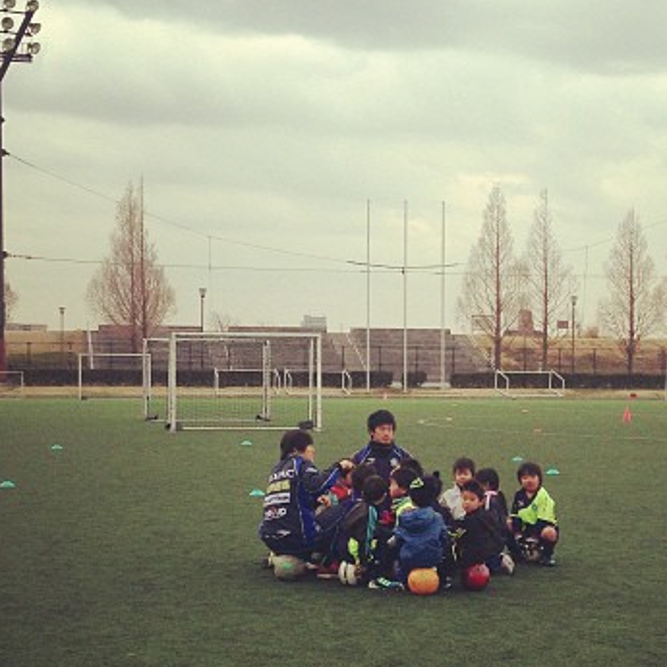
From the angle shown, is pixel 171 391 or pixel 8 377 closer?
pixel 171 391

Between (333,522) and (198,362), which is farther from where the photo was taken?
(198,362)

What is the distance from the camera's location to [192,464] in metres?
19.9

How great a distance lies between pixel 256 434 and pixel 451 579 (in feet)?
63.2

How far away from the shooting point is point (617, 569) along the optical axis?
9974mm

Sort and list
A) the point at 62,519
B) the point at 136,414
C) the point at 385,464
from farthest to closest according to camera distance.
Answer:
the point at 136,414, the point at 62,519, the point at 385,464

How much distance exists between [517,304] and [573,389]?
1311cm

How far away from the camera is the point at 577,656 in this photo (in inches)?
277

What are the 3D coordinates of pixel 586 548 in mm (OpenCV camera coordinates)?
(2283, 1934, 11126)

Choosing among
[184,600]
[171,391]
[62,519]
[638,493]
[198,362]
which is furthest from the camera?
[198,362]

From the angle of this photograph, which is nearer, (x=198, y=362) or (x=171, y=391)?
(x=171, y=391)

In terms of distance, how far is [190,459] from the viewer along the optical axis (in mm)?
21033

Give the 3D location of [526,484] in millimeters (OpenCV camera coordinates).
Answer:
(1610, 1256, 10343)

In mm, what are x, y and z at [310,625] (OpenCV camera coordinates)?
(-151, 1869, 7964)

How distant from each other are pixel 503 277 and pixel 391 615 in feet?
235

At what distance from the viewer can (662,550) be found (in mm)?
10968

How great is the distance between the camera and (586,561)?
10.4m

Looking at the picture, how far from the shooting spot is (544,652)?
714 centimetres

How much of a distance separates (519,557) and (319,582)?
5.87ft

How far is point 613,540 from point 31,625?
228 inches

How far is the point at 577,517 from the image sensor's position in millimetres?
13338

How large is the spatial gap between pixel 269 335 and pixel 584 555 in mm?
16686

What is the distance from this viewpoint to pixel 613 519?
13.2 meters
